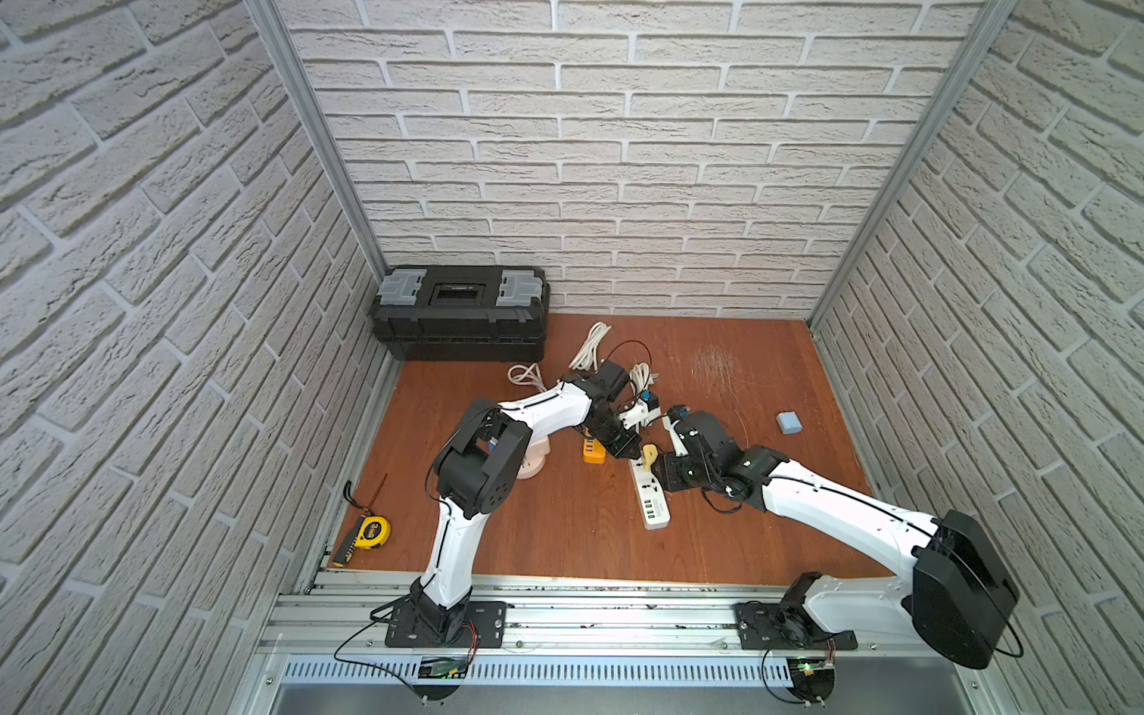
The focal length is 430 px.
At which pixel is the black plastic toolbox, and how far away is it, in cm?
(418, 313), 100.5 cm
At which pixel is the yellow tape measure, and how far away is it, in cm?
(369, 532), 83.6 cm
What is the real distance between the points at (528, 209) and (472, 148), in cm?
17.6
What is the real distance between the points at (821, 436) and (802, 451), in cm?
6.9
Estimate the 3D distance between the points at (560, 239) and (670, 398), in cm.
48.0
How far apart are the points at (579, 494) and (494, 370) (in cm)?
38.6
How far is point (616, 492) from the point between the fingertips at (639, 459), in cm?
8.5
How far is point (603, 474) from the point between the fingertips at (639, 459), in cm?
8.6
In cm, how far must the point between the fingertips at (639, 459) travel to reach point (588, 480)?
11.9
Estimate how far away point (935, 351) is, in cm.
83.6
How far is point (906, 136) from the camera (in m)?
0.88
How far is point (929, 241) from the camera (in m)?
0.86
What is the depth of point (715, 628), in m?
0.77
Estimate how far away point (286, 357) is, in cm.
78.7
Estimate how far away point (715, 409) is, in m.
1.05
